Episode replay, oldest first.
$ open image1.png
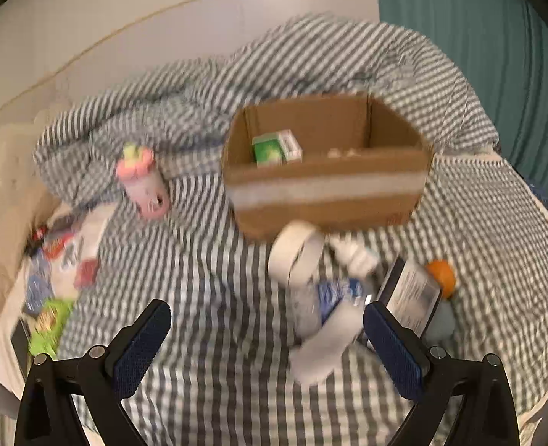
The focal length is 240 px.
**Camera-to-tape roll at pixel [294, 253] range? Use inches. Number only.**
9.8

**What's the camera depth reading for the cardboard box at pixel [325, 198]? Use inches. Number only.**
10.8

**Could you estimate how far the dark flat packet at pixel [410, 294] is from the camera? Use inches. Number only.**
8.3

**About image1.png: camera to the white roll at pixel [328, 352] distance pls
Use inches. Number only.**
7.6

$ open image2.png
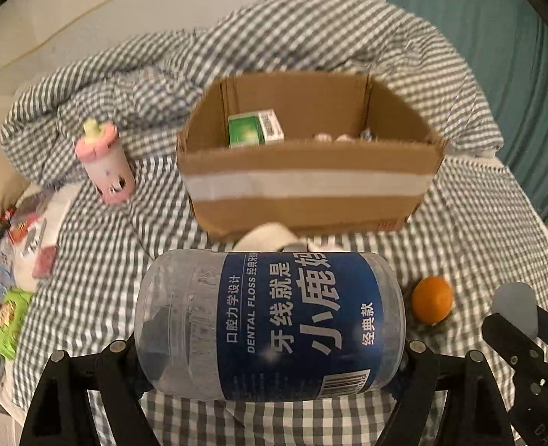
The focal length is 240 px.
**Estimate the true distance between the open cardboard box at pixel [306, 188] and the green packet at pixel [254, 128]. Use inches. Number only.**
6.4

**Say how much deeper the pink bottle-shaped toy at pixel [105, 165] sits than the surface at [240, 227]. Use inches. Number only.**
2.1

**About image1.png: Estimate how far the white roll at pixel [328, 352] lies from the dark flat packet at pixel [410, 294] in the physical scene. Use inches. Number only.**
4.2

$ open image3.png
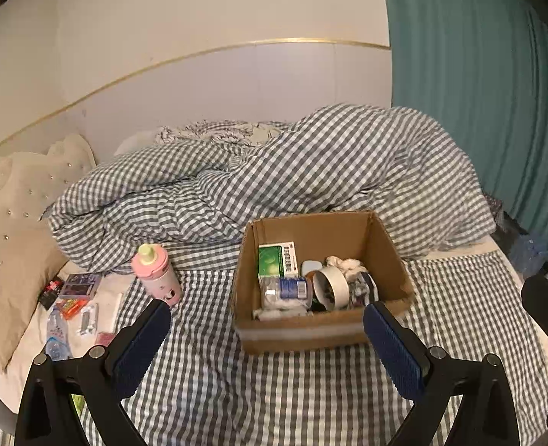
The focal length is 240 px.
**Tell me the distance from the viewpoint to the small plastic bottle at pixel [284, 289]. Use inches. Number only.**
15.8

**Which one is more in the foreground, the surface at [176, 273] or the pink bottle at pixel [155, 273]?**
pink bottle at pixel [155, 273]

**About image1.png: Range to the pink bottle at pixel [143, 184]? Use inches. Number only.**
15.2

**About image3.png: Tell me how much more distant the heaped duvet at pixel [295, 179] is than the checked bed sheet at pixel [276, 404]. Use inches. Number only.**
5.7

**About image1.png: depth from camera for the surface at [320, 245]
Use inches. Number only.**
11.9

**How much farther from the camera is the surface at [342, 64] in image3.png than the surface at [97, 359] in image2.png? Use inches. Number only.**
36.5

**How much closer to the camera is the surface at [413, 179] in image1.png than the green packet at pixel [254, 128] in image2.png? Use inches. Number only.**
2.3

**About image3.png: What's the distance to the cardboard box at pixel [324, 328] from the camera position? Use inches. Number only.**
11.8

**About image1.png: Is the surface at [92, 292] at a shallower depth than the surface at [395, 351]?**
no

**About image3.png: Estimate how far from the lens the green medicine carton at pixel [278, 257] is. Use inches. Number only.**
18.3

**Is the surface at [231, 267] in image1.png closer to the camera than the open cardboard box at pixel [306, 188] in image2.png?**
no

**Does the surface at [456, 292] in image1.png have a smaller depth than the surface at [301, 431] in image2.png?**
no

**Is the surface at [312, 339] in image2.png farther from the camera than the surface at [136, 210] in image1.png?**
no

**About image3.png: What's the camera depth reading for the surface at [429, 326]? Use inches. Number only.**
14.1

